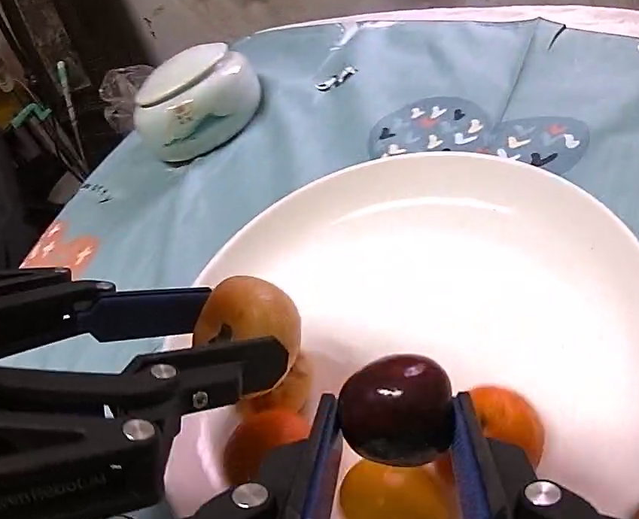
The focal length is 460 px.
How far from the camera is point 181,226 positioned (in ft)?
1.20

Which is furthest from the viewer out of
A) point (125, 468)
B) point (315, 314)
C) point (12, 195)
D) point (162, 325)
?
point (12, 195)

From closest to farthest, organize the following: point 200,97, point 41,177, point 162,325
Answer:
point 162,325, point 200,97, point 41,177

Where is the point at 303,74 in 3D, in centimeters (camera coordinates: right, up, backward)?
(-2.3, 20.7, -49.3)

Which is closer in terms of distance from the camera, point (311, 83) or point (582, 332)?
point (582, 332)

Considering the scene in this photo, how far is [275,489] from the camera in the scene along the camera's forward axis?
0.273 feet

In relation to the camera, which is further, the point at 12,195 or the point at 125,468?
the point at 12,195

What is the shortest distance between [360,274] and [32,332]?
7.03 inches

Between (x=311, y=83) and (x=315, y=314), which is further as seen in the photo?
(x=311, y=83)

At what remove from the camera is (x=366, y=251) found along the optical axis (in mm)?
274

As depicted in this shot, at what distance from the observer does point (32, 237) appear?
69.10 inches

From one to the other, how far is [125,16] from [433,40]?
1.39m

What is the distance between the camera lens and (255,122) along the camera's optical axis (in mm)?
453

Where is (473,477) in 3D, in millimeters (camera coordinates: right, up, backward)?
(29, -42, -79)

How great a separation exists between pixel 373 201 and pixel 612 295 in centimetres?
15.1

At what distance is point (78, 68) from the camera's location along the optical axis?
1.37m

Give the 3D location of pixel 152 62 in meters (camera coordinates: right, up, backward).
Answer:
(-0.636, 0.720, -1.523)

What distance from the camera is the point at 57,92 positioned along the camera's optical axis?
153.2 centimetres

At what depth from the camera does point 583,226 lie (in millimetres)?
205

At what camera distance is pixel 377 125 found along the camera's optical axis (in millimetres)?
369

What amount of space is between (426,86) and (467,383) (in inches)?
11.35

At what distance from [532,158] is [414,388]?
242mm

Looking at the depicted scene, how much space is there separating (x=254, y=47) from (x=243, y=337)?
58.1cm
